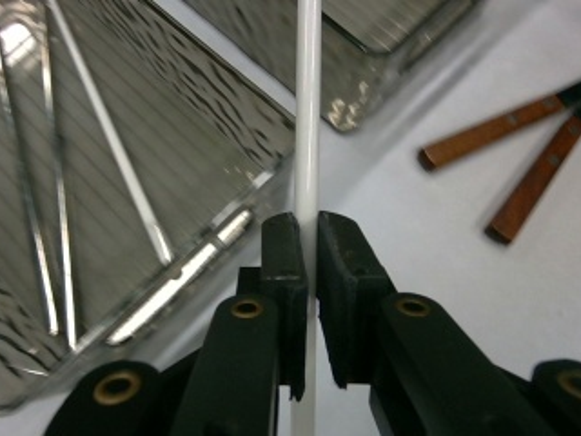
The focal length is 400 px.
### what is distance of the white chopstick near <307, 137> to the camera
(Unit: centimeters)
8.7cm

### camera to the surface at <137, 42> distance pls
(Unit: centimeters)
23.5cm

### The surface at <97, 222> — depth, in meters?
0.224m

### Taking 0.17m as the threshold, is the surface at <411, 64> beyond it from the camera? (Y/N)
Y

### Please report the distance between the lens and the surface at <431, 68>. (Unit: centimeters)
26.8cm

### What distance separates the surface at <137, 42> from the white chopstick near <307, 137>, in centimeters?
19.8cm

